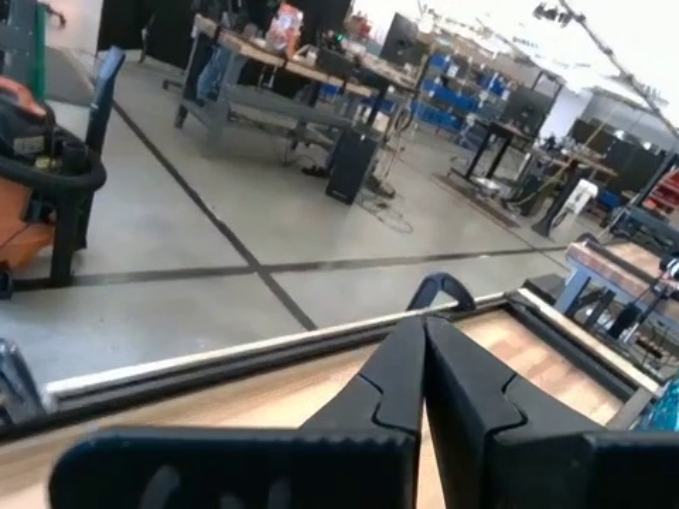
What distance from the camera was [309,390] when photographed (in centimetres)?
46.8

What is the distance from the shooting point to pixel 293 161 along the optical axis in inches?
167.46

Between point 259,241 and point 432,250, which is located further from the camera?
point 432,250

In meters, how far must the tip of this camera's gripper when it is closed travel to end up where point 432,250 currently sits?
3.598

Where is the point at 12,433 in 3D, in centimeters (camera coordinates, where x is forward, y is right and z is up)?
(32.1, -21.4, -11.8)

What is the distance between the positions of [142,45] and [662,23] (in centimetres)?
540.9

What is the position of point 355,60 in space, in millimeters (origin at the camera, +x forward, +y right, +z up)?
(3730, 138, 1579)

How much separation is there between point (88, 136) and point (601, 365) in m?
1.786

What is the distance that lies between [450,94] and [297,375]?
18.568 ft

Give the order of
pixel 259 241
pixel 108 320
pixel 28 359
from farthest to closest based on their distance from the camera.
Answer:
1. pixel 259 241
2. pixel 108 320
3. pixel 28 359

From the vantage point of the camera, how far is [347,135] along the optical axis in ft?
11.898

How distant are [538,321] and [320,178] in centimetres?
342.2

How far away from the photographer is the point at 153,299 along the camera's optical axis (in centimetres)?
188.3

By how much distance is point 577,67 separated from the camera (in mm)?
4999

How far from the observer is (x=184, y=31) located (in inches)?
198.47

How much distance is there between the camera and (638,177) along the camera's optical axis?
4757 mm

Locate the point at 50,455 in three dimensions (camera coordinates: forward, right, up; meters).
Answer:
(0.323, -0.193, -0.135)

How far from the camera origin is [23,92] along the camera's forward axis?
5.015 ft

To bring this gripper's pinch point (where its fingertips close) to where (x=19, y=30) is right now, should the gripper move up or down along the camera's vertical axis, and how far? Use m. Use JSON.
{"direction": "up", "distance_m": 1.109}

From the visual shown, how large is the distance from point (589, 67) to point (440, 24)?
1.777 m

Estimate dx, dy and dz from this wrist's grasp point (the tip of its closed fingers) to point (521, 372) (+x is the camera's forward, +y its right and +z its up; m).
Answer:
(0.558, 0.253, -0.159)

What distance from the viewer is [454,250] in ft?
12.652

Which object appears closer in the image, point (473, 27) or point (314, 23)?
point (314, 23)

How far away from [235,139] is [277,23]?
114.0 cm

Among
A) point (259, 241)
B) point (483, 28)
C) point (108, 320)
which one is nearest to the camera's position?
point (108, 320)

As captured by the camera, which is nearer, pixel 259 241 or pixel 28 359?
pixel 28 359

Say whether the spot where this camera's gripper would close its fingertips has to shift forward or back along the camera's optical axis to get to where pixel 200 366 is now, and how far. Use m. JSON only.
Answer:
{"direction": "forward", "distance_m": 0.314}
